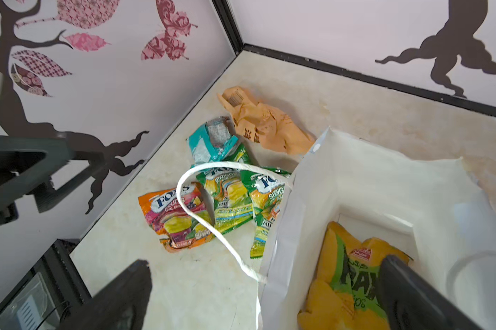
Please state the horizontal and vertical adjustment that aligns the gripper's axis with the bag at pixel (346, 285).
4.8 inches right, then 9.9 inches down
